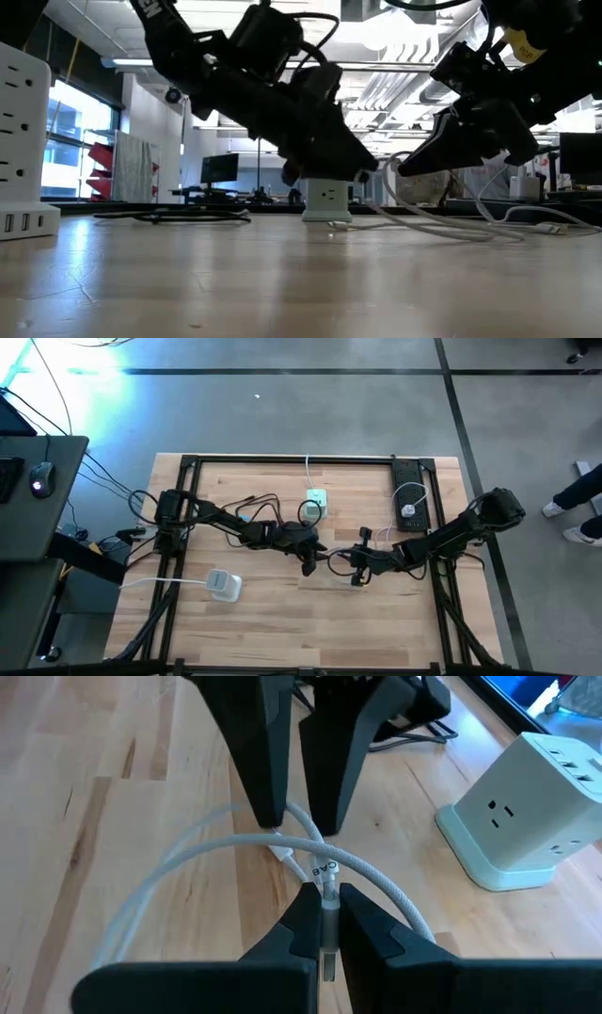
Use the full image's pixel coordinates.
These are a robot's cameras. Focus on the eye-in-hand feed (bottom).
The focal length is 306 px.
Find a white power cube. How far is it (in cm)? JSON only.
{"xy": [522, 808], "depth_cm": 19.8}
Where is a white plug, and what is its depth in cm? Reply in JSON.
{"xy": [329, 928], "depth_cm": 9.1}
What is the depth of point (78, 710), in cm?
23.3
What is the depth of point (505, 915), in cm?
21.5
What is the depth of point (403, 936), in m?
0.067
